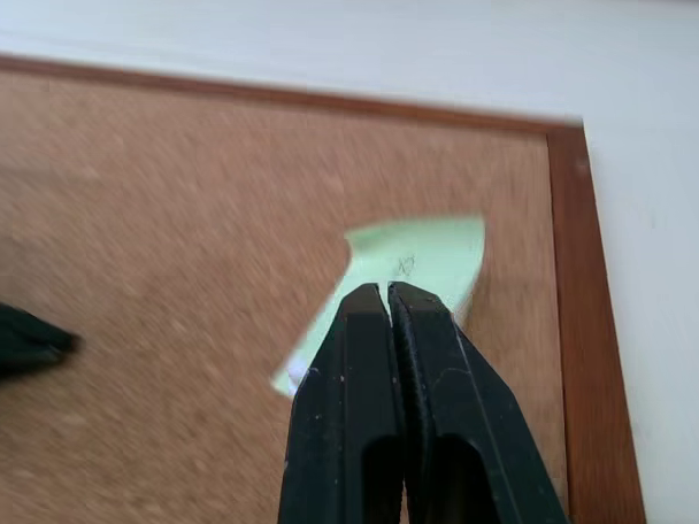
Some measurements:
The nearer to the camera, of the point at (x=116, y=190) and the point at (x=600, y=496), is the point at (x=600, y=496).
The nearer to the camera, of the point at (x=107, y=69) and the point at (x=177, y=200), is the point at (x=177, y=200).
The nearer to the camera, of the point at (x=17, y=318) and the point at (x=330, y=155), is the point at (x=17, y=318).
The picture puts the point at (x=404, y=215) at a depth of 0.195 m.
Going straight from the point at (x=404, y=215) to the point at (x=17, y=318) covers 0.149 m.
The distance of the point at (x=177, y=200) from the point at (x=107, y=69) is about 0.153 m.
